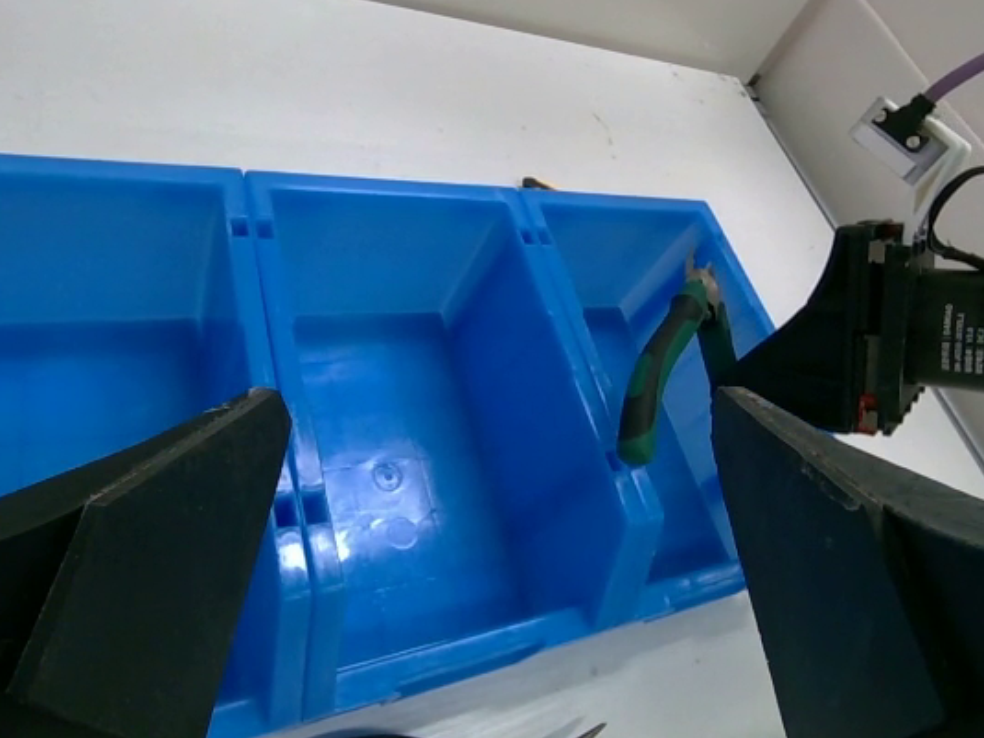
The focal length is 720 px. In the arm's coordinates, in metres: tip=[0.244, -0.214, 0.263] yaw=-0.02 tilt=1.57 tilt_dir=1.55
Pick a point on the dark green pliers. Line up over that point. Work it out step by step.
Dark green pliers: at (694, 311)
Where the gripper would land: (333, 611)
Gap right in the picture ≈ 0.157 m
Gap up in the picture ≈ 0.163 m
Picture right, in the arm's axes = (cos(yaw), sin(yaw)) = (cos(-0.02), sin(-0.02)) = (1.000, -0.020)
Picture up, in the arm's axes = (-sin(yaw), cos(yaw)) = (0.020, 1.000)
Move = gap right · picture right + gap up · picture up = 0.157 · (1.000, -0.020) + 0.163 · (0.020, 1.000) = (0.160, 0.160) m
Goal = tip + move = (0.244, -0.214) + (0.160, 0.160) = (0.404, -0.054) m
Distance to move = √(0.160² + 0.160²) = 0.226 m
Already lined up (within 0.02 m)? 0.226 ≥ 0.02, so no
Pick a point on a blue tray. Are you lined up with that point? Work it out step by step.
Blue tray: at (98, 317)
Where the gripper would land: (333, 611)
Gap right in the picture ≈ -0.131 m
Gap up in the picture ≈ 0.159 m
Picture right, in the arm's axes = (cos(yaw), sin(yaw)) = (cos(-0.02), sin(-0.02)) = (1.000, -0.020)
Picture up, in the arm's axes = (-sin(yaw), cos(yaw)) = (0.020, 1.000)
Move = gap right · picture right + gap up · picture up = -0.131 · (1.000, -0.020) + 0.159 · (0.020, 1.000) = (-0.128, 0.162) m
Goal = tip + move = (0.244, -0.214) + (-0.128, 0.162) = (0.116, -0.052) m
Distance to move = √((-0.128)² + 0.162²) = 0.206 m
Lined up (within 0.02 m)? 0.206 ≥ 0.02, so no
